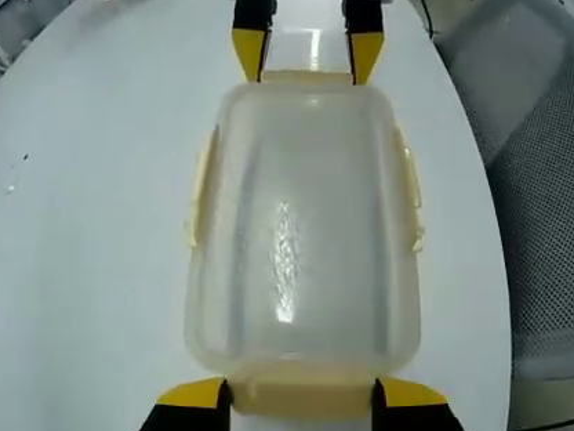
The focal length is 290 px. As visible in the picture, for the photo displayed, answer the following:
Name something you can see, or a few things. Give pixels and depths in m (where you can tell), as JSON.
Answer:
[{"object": "round white worktop", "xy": [75, 227], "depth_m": 0.243}, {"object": "yellow side latch", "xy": [410, 192]}, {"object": "pale yellow end latch", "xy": [302, 397], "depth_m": 0.103}, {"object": "clear container", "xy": [302, 234]}]

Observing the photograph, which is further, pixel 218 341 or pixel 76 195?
pixel 76 195

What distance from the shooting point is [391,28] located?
0.347 metres

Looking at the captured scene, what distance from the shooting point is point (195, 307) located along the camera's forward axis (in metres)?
0.189

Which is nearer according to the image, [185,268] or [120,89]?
[185,268]

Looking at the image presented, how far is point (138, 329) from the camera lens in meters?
0.198

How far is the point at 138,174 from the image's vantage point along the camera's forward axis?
0.848 feet

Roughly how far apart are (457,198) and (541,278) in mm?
108

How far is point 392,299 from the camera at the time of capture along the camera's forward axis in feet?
0.584

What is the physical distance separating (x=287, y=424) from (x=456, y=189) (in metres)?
0.234

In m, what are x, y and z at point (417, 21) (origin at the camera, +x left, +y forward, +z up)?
(-0.198, 0.363, 0.321)

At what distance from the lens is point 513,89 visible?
233 millimetres

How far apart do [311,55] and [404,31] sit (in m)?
0.167

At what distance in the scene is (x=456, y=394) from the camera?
15.8 cm

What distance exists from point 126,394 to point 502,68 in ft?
1.654

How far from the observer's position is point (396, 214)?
194mm

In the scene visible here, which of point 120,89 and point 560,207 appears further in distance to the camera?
point 120,89

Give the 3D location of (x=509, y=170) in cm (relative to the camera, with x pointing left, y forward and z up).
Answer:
(-22.7, 23.6, 5.3)
